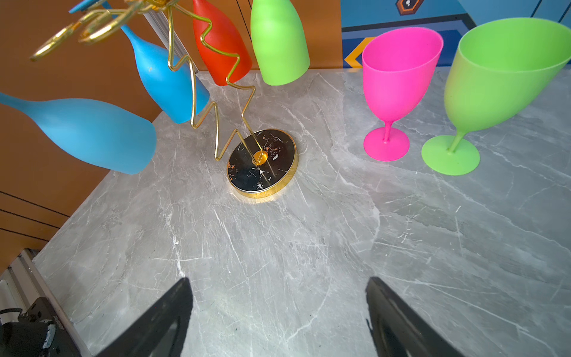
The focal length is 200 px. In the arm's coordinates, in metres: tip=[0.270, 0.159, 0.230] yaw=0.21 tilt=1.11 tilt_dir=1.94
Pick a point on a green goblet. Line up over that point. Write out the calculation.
Green goblet: at (512, 53)
Going straight down, the gripper lands at: (327, 311)
Gap right in the image ≈ 0.251 m
Gap up in the image ≈ 0.214 m
Image right, in the arm's axes = (cos(yaw), sin(yaw)) = (cos(0.21), sin(0.21)) = (0.978, 0.208)
Image up, in the arm's axes = (-sin(yaw), cos(yaw)) = (-0.208, 0.978)
Move = gap right × image right + gap up × image up = 0.251 × (0.978, 0.208) + 0.214 × (-0.208, 0.978) = (0.201, 0.261) m
New position = tip + move = (0.270, 0.159) + (0.201, 0.261) = (0.471, 0.420) m
Length of the move = √(0.201² + 0.261²) = 0.329 m
Lined up before moving (within 0.02 m)? 0.329 ≥ 0.02, so no
